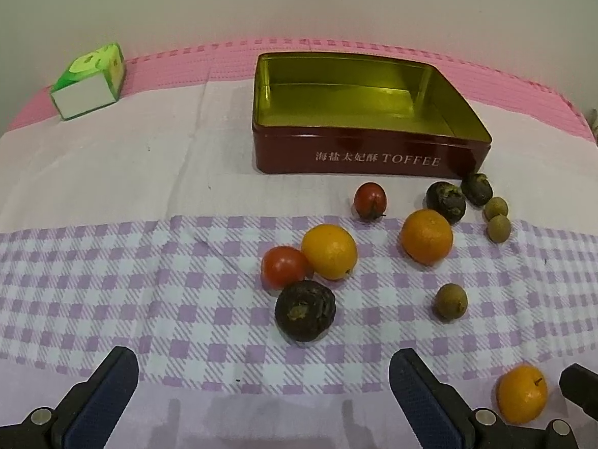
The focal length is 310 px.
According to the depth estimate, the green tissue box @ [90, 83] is 14.3 inches from the camera.
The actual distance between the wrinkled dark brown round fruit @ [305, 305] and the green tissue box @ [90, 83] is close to 17.3 inches.
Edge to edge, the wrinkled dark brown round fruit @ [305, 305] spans 1.6 inches.
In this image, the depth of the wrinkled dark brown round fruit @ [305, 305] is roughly 8.1 inches.
